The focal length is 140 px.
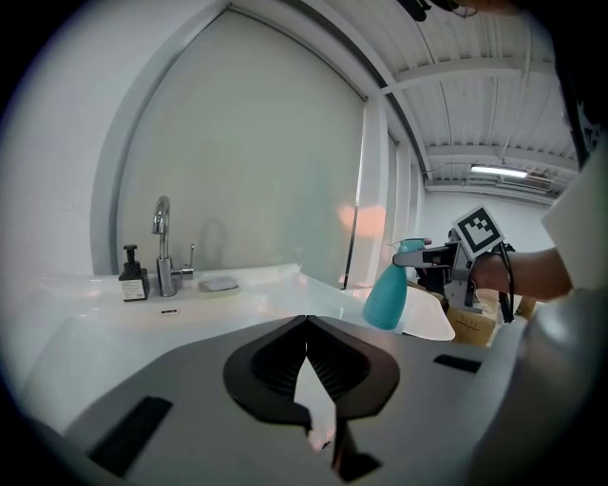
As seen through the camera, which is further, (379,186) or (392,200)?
(392,200)

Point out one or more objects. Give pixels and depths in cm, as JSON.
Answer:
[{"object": "bottle", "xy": [387, 293], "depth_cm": 25.3}]

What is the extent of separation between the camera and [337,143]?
3.225 ft

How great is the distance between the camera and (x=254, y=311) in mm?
422

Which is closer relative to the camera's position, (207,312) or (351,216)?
(207,312)

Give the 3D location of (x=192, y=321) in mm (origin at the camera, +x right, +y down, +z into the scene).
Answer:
(-302, 213, 298)

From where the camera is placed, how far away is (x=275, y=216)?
0.73 meters

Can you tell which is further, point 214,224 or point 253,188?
point 253,188

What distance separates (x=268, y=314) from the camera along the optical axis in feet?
1.37

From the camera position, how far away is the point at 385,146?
1.18m

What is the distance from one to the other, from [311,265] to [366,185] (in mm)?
907

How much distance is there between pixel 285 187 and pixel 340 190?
0.51 m

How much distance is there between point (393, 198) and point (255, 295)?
2.14 meters

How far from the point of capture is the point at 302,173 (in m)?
0.81

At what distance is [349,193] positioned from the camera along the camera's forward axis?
1.15 metres

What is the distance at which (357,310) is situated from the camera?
0.39 metres

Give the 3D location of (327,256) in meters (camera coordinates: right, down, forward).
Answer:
(0.170, 0.109, 1.067)

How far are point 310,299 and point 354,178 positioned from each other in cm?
114.2
